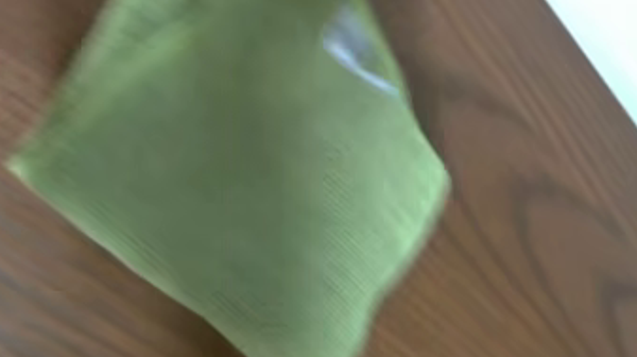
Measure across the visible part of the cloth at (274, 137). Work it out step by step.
Actual size ≈ 18.1 cm
Edge pixels: (106, 3), (417, 252)
Size in the image = √((417 − 106)² + (252 − 3)²) = 398 px
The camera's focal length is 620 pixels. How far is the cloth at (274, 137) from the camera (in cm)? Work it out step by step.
Distance from the camera = focal length × actual size ÷ size in the image = 620 × 18.1 ÷ 398 = 28.2 cm
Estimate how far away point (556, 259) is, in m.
0.377
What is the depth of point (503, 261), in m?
0.354
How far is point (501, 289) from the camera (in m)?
0.355
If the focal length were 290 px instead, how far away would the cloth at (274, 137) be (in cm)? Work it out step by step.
Distance from the camera = focal length × actual size ÷ size in the image = 290 × 18.1 ÷ 398 = 13.2 cm
